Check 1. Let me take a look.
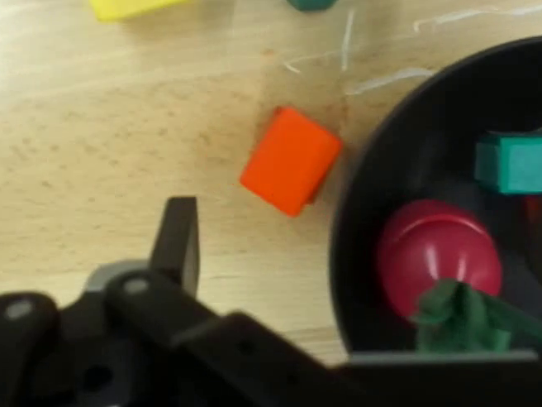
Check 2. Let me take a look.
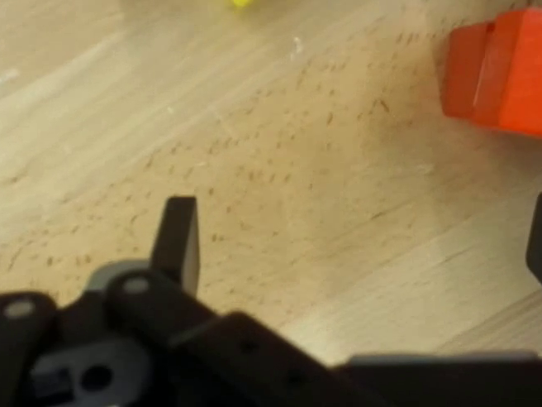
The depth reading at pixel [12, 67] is 21.4 centimetres.
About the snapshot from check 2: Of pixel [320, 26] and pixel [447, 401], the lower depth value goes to pixel [447, 401].
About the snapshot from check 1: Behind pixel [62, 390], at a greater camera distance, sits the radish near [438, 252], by 12.9 centimetres.
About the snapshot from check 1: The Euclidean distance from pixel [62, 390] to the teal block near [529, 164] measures 20.9 centimetres.
